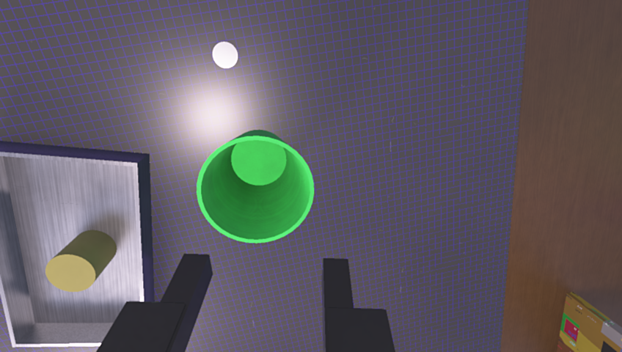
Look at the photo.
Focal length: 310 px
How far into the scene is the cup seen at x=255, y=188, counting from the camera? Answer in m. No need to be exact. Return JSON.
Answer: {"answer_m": 0.32}
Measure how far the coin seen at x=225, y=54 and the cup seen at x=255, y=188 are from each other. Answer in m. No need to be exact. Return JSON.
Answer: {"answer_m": 0.13}
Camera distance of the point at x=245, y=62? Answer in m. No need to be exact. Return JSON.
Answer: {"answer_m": 0.29}
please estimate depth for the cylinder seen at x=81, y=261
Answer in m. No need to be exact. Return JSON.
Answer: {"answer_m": 0.29}
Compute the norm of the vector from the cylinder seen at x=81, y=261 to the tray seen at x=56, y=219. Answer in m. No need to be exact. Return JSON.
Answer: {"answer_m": 0.07}
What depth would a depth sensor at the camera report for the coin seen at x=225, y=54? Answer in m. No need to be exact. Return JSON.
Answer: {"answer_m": 0.29}
